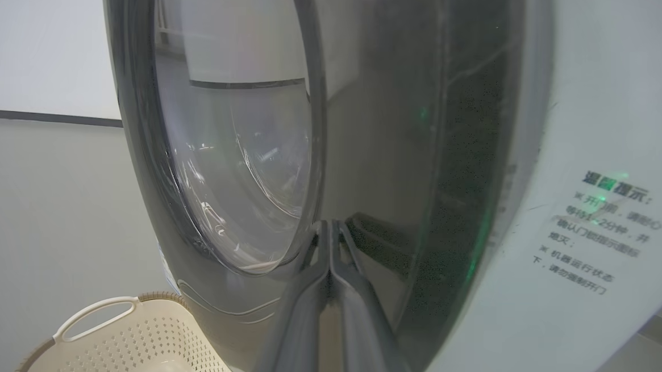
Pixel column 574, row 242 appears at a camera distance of 0.103 meters.
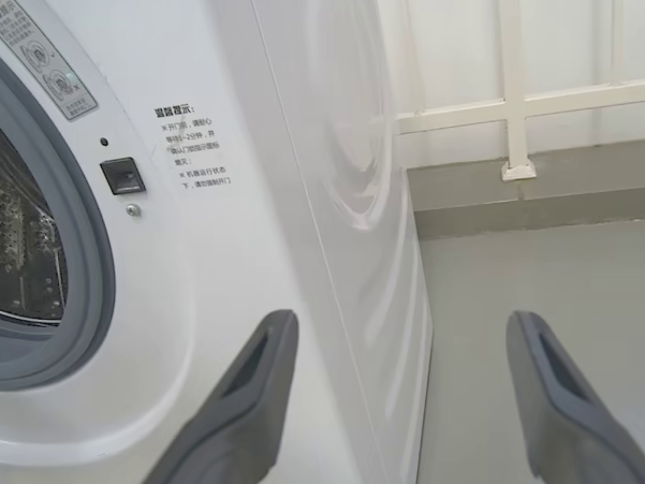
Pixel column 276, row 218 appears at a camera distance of 0.308 meters.
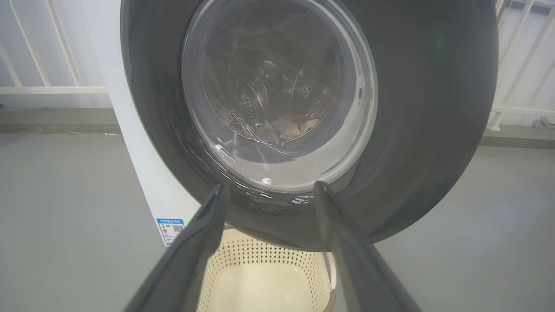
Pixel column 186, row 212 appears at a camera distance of 0.513 meters.
